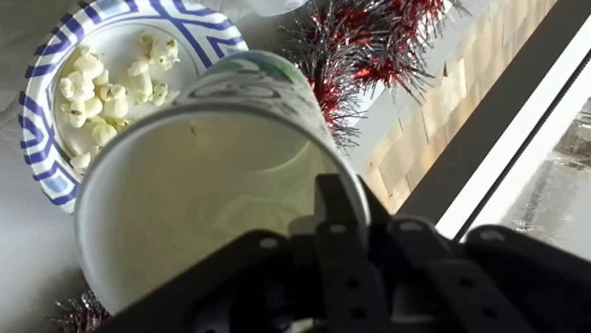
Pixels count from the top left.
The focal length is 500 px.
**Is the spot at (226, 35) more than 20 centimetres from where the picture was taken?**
Yep

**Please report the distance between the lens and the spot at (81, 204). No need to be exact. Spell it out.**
Fourteen centimetres

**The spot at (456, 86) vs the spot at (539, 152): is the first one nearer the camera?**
Yep

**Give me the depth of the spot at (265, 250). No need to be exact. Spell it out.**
Twelve centimetres

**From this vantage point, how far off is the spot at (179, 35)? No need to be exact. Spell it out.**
Thirty centimetres

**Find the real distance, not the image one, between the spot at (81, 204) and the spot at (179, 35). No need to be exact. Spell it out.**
Eighteen centimetres

